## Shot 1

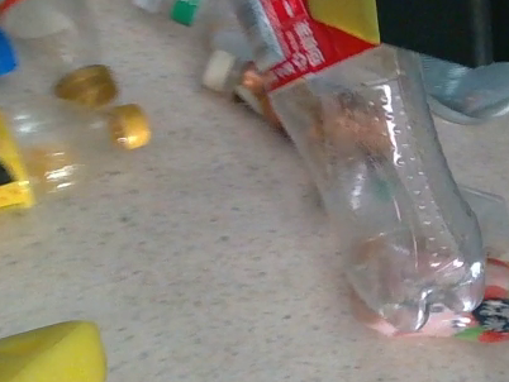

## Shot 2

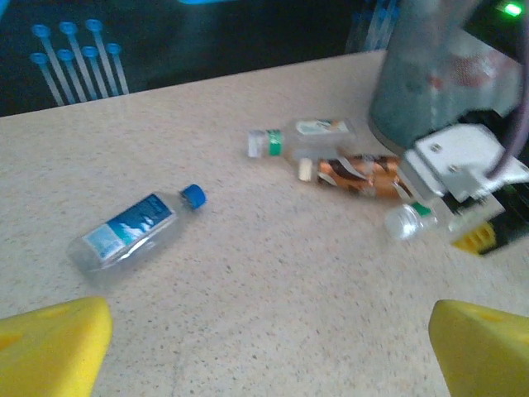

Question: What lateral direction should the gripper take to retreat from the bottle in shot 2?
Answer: right

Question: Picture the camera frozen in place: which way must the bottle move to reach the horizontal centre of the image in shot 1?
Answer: left

